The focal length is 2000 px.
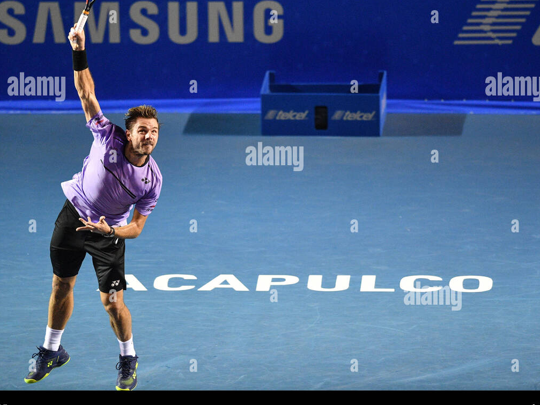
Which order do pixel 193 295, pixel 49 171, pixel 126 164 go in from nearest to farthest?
pixel 126 164
pixel 193 295
pixel 49 171

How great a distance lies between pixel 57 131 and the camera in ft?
88.0

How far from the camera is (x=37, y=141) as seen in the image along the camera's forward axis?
25688 mm

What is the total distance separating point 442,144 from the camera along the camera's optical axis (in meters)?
25.4

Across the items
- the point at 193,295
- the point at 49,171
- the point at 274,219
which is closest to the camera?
the point at 193,295

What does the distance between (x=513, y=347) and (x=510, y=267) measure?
11.2ft

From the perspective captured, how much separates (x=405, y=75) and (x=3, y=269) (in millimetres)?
15167

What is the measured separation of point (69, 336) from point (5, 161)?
1101 centimetres

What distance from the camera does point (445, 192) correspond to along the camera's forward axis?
2064 centimetres

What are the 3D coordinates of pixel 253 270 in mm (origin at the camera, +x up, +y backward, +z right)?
(-530, -15725, -130)

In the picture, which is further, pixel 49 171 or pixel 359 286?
pixel 49 171

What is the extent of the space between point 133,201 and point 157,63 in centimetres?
1956

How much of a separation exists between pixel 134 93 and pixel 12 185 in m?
9.41

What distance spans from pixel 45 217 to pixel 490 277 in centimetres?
512

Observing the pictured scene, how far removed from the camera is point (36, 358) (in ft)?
38.9

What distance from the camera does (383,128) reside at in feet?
90.1

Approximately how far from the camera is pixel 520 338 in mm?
12772

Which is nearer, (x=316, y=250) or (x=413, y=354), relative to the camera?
(x=413, y=354)

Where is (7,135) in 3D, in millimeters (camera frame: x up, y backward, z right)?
(873, -26313, -3442)

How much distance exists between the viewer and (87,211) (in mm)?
10917

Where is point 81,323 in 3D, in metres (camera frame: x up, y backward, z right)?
(-0.80, -13.31, -1.25)

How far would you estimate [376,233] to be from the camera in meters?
17.8

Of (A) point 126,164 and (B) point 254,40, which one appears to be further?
(B) point 254,40
